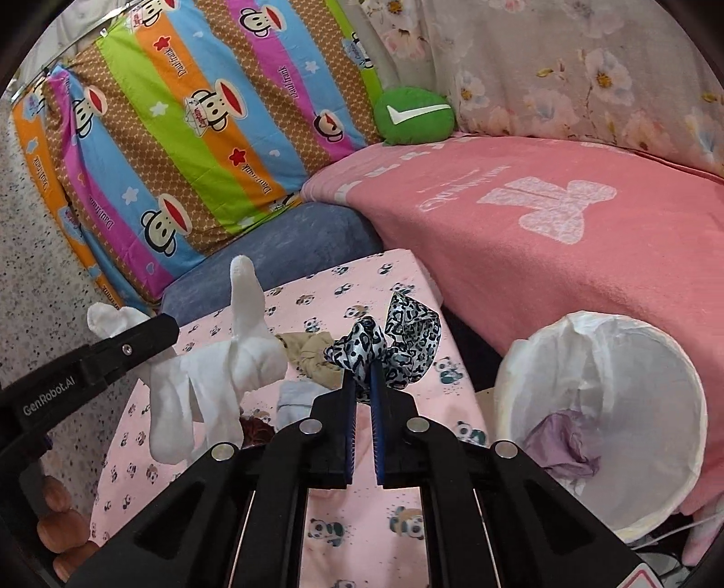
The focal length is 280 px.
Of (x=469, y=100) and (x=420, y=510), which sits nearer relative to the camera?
(x=420, y=510)

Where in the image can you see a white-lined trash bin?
[604, 421]

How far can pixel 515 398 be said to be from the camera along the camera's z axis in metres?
0.213

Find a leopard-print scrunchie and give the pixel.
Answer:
[394,344]

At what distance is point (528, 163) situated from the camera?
557 mm

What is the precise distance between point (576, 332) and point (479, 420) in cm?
14.0

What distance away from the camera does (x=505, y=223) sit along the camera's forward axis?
0.378 metres

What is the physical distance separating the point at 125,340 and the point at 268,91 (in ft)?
3.423

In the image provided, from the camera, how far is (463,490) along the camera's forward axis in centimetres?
5.2

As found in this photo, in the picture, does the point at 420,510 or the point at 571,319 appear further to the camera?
the point at 571,319

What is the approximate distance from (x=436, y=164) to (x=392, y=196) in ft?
0.730

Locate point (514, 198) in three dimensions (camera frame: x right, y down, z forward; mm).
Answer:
(272, -174, 433)

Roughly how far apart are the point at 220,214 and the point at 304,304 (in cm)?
68.5

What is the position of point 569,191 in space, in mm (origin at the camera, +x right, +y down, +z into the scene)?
(387, -196, 396)

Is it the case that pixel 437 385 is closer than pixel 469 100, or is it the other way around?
pixel 437 385

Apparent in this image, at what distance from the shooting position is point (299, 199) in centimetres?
108.6

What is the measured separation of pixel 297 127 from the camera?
92.2 cm

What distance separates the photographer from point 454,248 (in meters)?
0.466

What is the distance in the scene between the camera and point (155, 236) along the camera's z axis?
78.6 cm
